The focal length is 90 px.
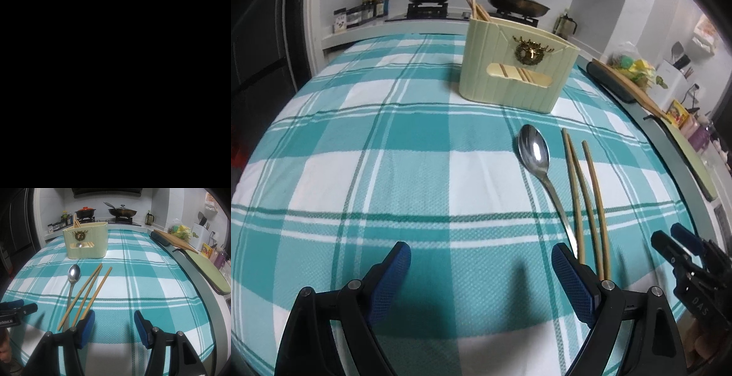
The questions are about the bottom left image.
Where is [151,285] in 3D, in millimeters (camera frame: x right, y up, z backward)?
(100, 6, -226)

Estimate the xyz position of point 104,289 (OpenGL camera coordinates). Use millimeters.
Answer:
(-22, -4, -215)

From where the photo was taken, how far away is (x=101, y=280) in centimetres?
23.5

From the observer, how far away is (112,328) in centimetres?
15.2

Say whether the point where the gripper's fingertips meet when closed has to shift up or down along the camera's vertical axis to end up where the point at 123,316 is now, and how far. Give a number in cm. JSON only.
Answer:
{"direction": "down", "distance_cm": 2.1}

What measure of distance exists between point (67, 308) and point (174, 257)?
467 millimetres

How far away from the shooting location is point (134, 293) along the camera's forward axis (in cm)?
20.8

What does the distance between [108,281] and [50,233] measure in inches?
36.57

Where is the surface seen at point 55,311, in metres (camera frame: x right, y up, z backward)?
(-0.133, -0.053, -0.165)

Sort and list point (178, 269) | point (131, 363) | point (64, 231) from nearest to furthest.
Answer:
point (131, 363)
point (64, 231)
point (178, 269)

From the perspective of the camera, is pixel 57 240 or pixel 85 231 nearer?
pixel 85 231

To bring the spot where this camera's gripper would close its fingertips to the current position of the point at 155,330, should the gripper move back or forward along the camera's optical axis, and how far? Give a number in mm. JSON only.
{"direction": "back", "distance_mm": 58}

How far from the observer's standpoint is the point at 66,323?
15.1 centimetres

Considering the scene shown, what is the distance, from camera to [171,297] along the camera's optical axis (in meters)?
0.200

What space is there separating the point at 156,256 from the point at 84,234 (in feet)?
1.009

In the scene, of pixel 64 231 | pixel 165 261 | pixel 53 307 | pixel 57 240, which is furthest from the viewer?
pixel 57 240

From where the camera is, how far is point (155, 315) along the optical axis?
0.169 m

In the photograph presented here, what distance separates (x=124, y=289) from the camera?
0.216 meters

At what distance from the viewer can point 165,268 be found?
0.291 metres

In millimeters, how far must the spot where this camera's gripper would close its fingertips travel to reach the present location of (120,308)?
54

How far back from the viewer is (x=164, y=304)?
187 millimetres

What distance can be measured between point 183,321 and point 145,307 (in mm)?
109

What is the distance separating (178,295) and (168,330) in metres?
0.113

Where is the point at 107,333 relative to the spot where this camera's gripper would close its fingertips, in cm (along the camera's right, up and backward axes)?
(-1.3, -4.6, -1.6)

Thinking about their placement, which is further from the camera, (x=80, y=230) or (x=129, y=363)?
(x=80, y=230)

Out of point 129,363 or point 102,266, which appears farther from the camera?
point 102,266

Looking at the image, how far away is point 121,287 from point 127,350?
0.145m
